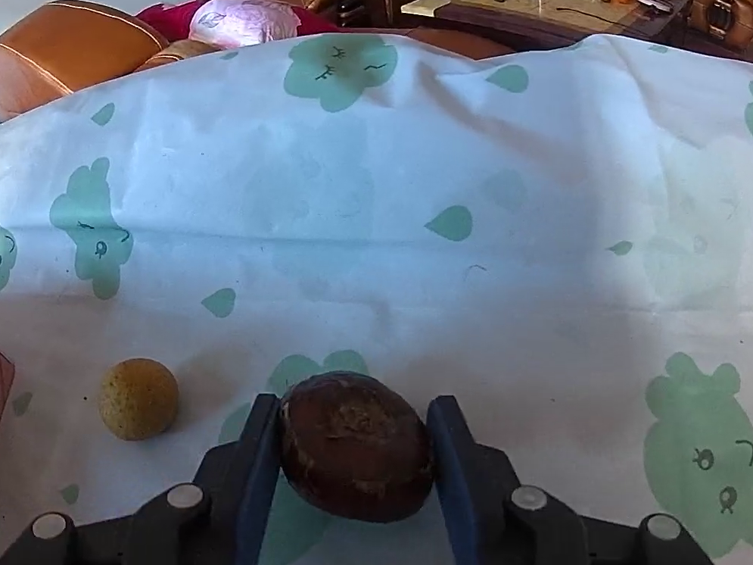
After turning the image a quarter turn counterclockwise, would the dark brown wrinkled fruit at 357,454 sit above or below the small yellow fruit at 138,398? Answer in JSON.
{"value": "above"}
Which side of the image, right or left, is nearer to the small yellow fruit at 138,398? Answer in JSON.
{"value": "left"}
